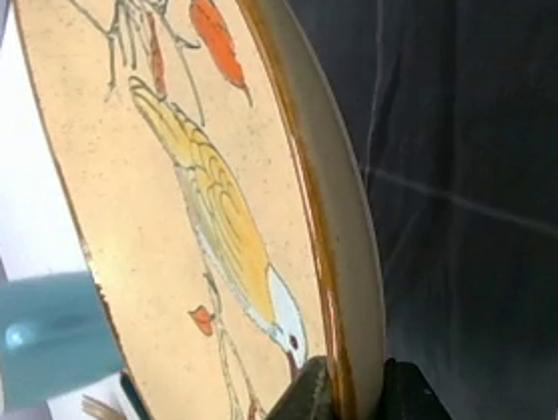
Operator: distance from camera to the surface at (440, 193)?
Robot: Approx. 0.253 metres
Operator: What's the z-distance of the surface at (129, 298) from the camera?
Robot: Approx. 0.274 metres
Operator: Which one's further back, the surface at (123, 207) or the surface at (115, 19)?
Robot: The surface at (123, 207)
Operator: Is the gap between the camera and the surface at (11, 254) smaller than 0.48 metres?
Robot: No
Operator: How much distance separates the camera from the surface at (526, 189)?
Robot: Approx. 0.222 metres
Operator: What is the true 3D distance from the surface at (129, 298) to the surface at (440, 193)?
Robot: Approx. 0.111 metres
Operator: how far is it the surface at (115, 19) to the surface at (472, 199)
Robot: Approx. 0.116 metres
